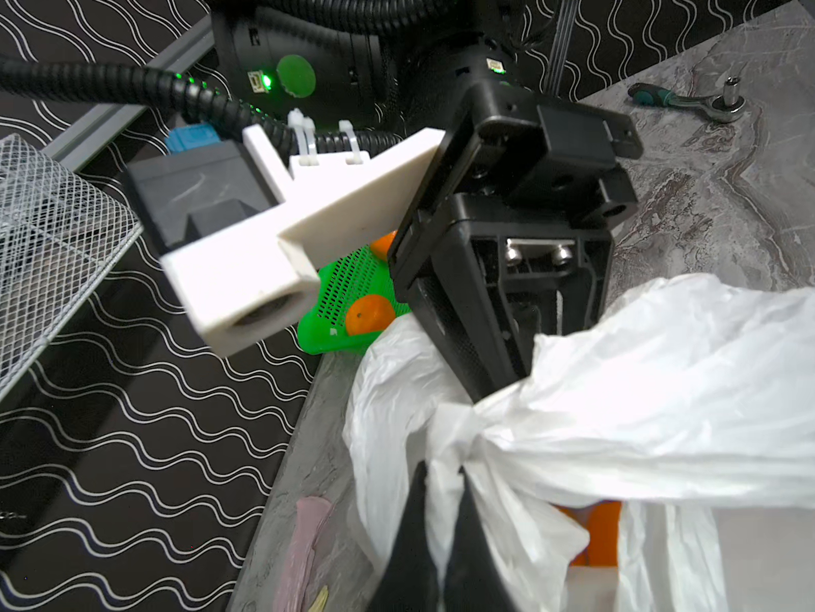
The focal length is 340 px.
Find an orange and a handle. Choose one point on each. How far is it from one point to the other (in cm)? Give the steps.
Orange: pixel (370, 315), depth ~ 48.8 cm
Handle: pixel (649, 94), depth ~ 47.3 cm
Offset across the image ~ 48.3 cm
Depth offset = 48.8 - 47.3 = 1.5 cm
Distance = sqrt(offset across the image**2 + depth offset**2) = sqrt(48.3**2 + 1.5**2) = 48.3 cm
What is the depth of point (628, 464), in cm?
7.6
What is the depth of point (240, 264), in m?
0.086
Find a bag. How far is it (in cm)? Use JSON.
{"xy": [744, 411], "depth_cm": 7.4}
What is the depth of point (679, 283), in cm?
10.2
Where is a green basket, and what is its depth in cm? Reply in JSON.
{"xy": [357, 277], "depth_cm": 58.5}
